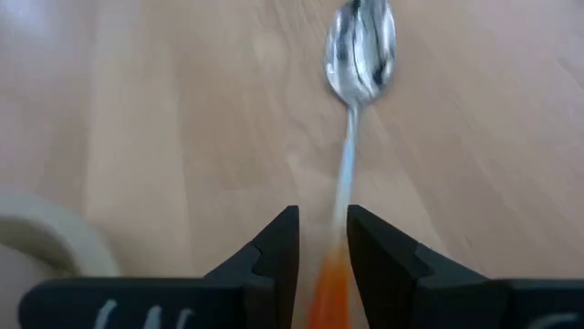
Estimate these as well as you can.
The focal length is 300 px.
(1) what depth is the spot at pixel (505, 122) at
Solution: Estimated at 0.13 metres.
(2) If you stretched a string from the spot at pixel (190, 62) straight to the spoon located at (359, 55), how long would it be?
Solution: 0.09 metres or so.
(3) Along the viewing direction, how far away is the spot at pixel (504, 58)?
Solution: Its depth is about 0.14 metres.
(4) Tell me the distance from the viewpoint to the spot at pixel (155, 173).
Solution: It's roughly 0.13 metres from the lens.
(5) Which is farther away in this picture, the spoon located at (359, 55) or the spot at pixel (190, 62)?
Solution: Farther: the spot at pixel (190, 62)
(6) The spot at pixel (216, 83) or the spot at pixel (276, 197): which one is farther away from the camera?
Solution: The spot at pixel (216, 83) is further.
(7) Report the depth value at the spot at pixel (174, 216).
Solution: About 0.12 metres from the camera.
